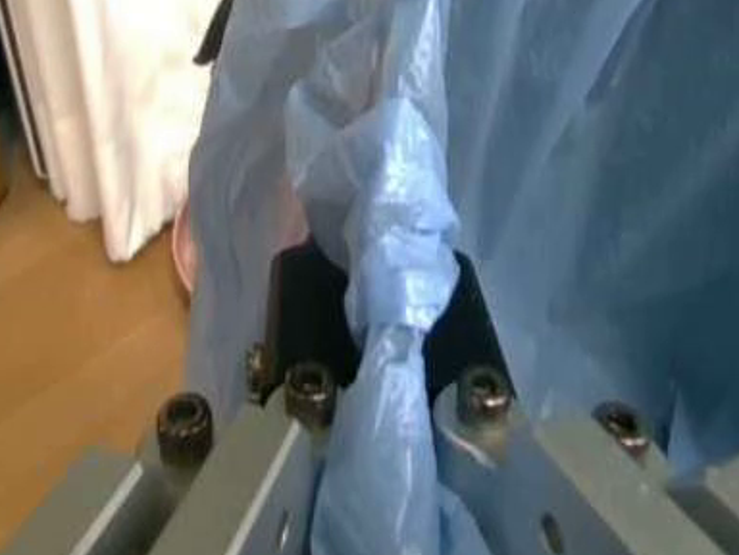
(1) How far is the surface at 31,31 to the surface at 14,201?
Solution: 7.3 inches.
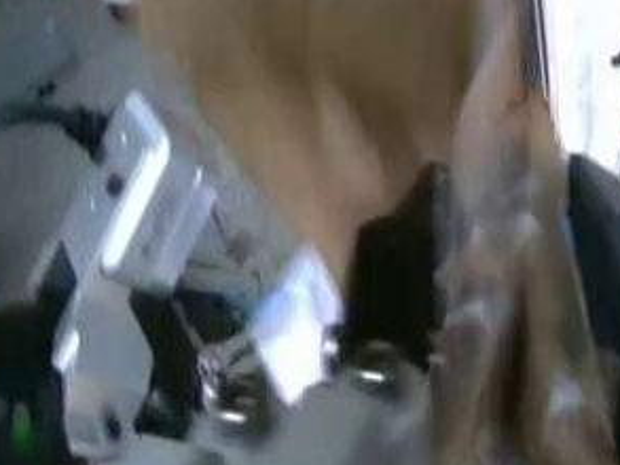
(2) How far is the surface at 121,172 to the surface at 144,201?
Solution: 0.6 inches.
